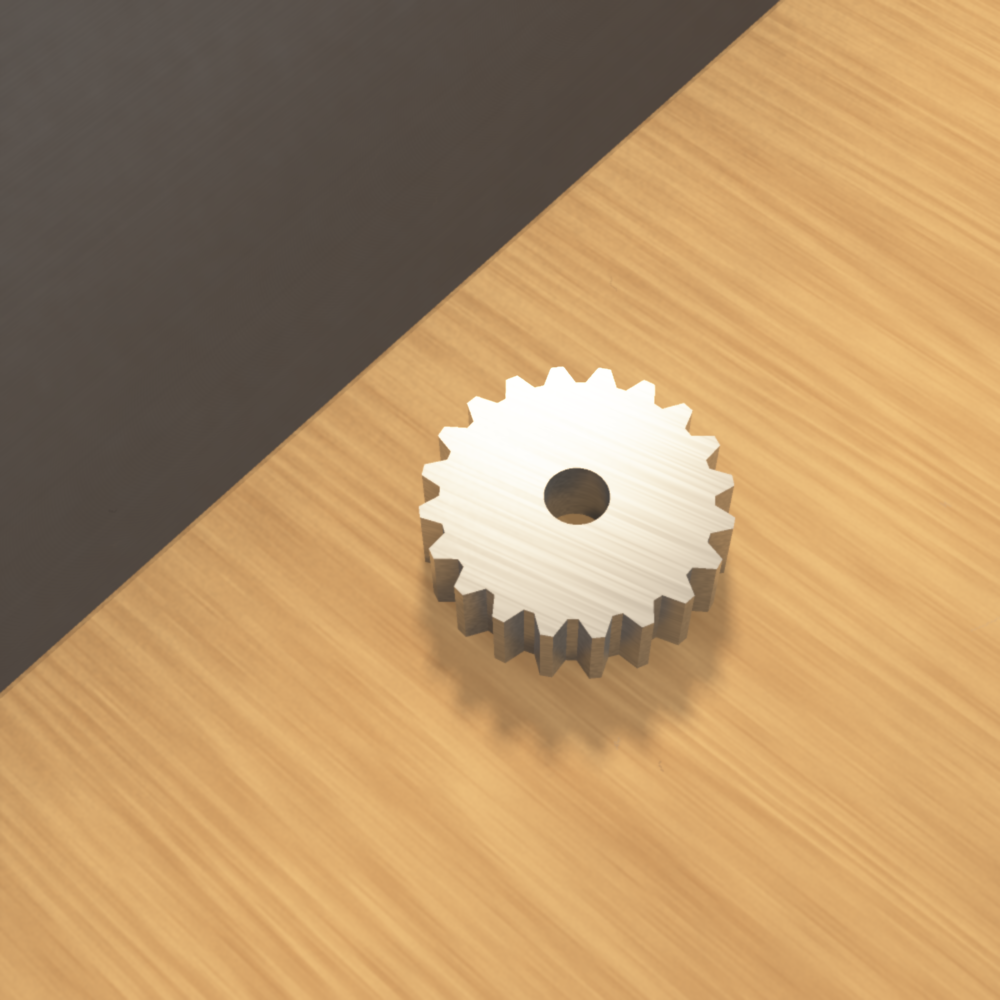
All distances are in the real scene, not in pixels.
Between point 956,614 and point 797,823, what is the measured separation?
0.050 metres

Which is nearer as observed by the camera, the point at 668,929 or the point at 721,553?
the point at 668,929

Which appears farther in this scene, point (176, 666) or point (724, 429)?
point (724, 429)

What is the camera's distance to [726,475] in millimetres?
287

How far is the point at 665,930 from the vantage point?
26.3 cm

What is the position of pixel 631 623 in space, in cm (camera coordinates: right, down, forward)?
(2.2, 2.1, 27.5)

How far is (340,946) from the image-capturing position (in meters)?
0.262

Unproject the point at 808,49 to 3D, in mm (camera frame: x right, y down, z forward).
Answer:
(68, -99, 362)

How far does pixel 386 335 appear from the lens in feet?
2.161

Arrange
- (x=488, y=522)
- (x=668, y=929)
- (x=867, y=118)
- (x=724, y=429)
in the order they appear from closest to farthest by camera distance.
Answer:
(x=668, y=929)
(x=488, y=522)
(x=724, y=429)
(x=867, y=118)

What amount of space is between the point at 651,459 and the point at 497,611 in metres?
0.040

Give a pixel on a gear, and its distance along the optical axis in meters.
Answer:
(555, 563), 0.279 meters

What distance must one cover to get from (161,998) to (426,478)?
96 mm

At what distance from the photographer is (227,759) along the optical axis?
0.915 ft

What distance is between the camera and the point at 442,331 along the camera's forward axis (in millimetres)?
325

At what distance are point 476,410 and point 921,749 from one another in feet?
0.318

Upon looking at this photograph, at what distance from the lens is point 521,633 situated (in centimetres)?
28.2

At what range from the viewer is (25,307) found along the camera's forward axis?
47.8cm
